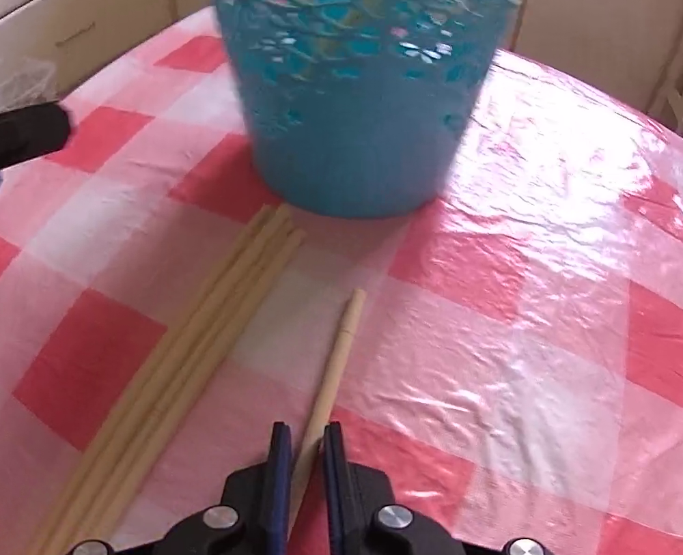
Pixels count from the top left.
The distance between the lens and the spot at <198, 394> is 13 cm.
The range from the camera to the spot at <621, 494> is 11 cm.
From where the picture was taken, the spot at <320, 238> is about 18 cm away.
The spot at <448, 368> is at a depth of 14 cm.
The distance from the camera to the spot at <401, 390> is 14 cm.
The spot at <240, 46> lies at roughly 13 cm from the camera.
